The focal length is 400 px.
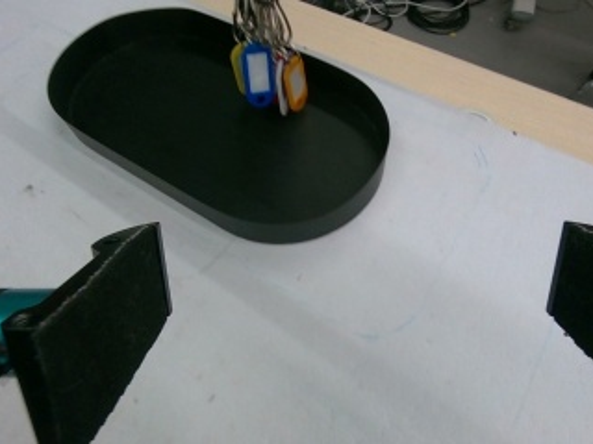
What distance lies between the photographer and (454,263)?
262 millimetres

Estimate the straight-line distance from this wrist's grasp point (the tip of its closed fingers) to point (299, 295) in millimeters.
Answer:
155

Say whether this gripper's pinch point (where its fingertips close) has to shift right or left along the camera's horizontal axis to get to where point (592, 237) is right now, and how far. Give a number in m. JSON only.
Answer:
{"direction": "right", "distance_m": 0.046}

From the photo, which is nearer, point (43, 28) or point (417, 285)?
point (417, 285)

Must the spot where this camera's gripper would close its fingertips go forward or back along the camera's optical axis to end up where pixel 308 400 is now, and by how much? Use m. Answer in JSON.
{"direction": "forward", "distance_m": 0.119}

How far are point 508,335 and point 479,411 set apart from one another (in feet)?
0.16

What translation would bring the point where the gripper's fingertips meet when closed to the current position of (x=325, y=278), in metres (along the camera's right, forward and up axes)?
(0.005, 0.154, -0.031)

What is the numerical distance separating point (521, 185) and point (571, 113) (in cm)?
11.6

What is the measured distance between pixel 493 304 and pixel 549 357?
0.04 metres

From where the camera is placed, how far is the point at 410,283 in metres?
0.26

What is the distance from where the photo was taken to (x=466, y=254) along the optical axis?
26.5cm

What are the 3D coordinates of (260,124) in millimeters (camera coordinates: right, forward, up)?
(-29, 333, 80)

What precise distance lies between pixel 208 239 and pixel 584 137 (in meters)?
0.32

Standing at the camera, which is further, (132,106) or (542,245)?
(132,106)

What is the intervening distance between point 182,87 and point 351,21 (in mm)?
193

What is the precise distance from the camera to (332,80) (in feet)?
1.07

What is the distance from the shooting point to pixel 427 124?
0.32 meters

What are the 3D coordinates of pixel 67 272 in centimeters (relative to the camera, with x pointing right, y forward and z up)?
(-15.8, 28.4, -3.5)

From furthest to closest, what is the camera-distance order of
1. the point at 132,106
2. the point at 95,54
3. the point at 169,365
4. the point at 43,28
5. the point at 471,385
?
1. the point at 43,28
2. the point at 95,54
3. the point at 132,106
4. the point at 169,365
5. the point at 471,385

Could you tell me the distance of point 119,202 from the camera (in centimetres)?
30.9

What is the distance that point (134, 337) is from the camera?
0.08 m

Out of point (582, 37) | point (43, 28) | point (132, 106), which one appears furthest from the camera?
point (582, 37)

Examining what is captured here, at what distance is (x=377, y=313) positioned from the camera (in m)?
0.25

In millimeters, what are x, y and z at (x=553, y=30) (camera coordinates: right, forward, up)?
(867, 1311, 649)

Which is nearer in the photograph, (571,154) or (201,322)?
(201,322)

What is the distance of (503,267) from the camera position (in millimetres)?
258

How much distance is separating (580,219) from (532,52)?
50.23 inches
